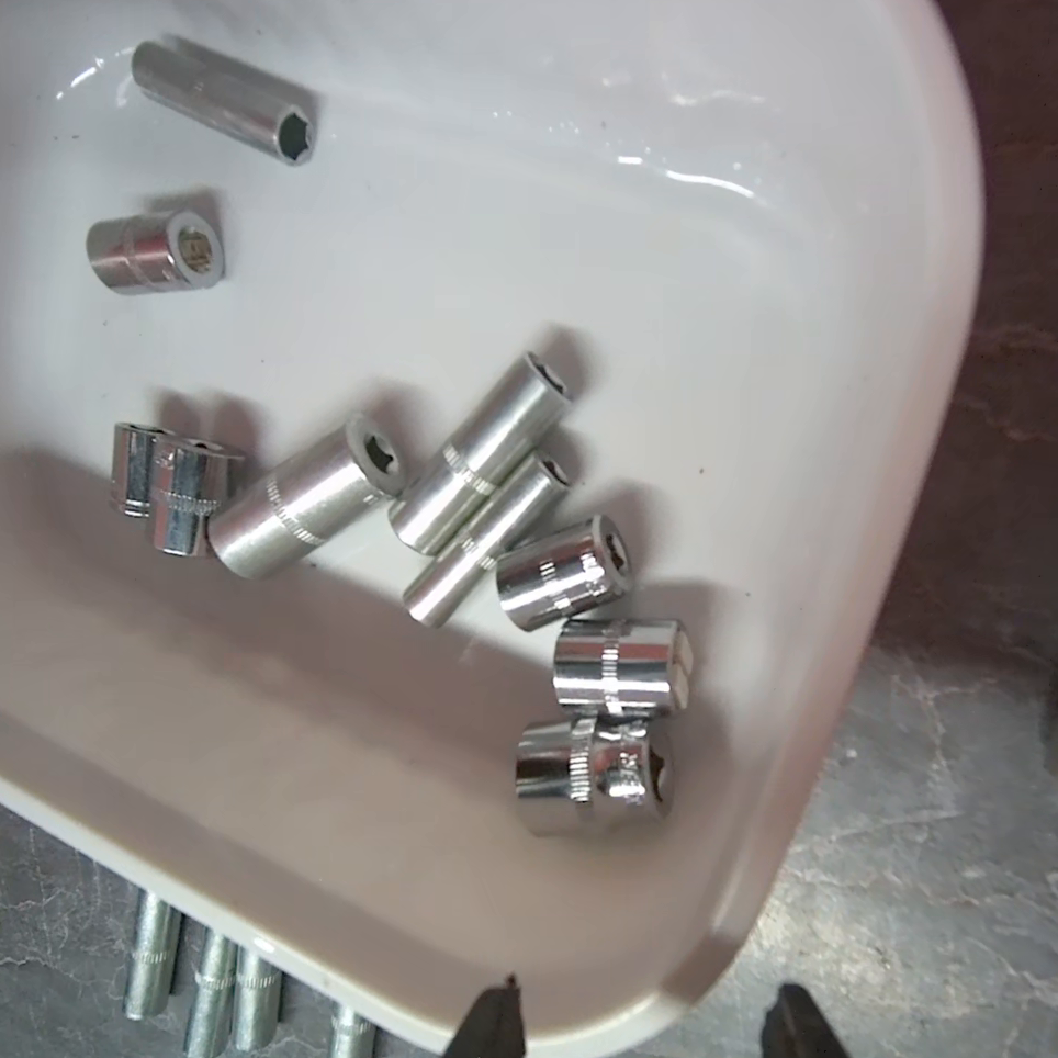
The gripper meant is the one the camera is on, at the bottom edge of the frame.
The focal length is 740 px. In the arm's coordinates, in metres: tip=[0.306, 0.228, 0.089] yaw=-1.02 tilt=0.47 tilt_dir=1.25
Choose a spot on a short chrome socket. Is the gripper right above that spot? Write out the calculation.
Short chrome socket: at (591, 766)
Going straight down, the gripper lands at: (678, 953)
Offset right in the picture: about -0.030 m
Offset up in the picture: about 0.014 m
Picture right, in the arm's axes = (cos(yaw), sin(yaw)) = (cos(-1.02), sin(-1.02)) = (0.523, -0.852)
Picture up, in the arm's axes = (-sin(yaw), cos(yaw)) = (0.852, 0.523)
Move = offset right * picture right + offset up * picture up = -0.030 * (0.523, -0.852) + 0.014 * (0.852, 0.523) = (-0.004, 0.033) m
Goal = tip + move = (0.306, 0.228) + (-0.004, 0.033) = (0.302, 0.261) m
Distance to move = sqrt((-0.004)^2 + 0.033^2) = 0.033 m
Lined up (within 0.02 m)? 0.033 >= 0.02, so no
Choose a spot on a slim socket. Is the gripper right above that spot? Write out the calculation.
Slim socket: at (531, 492)
Going straight down, the gripper lands at: (678, 953)
Offset right in the picture: about -0.046 m
Offset up in the picture: about 0.070 m
Picture right, in the arm's axes = (cos(yaw), sin(yaw)) = (cos(-1.02), sin(-1.02)) = (0.523, -0.852)
Picture up, in the arm's axes = (-sin(yaw), cos(yaw)) = (0.852, 0.523)
Move = offset right * picture right + offset up * picture up = -0.046 * (0.523, -0.852) + 0.070 * (0.852, 0.523) = (0.036, 0.076) m
Goal = tip + move = (0.306, 0.228) + (0.036, 0.076) = (0.342, 0.304) m
Distance to move = sqrt(0.036^2 + 0.076^2) = 0.084 m
Lined up (within 0.02 m)? 0.084 >= 0.02, so no
